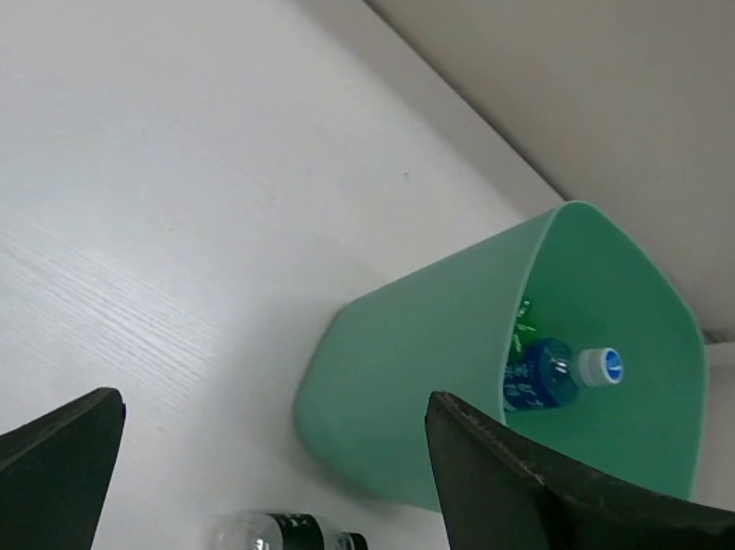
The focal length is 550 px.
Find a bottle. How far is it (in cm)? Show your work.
Position in the image: (545, 380)
Edges: (560, 341), (565, 404)
Size in pixels = sqrt((565 - 560)^2 + (404 - 341)^2) = 63 px
Physical size ≈ 5.4 cm
Distance from the camera = focal length * physical size / size in pixels = 550 * 5.4 / 63 = 47.1 cm
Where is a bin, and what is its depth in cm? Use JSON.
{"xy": [433, 331], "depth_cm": 37.6}
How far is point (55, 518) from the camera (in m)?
0.110
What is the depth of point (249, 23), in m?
0.565
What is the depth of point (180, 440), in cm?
46.9
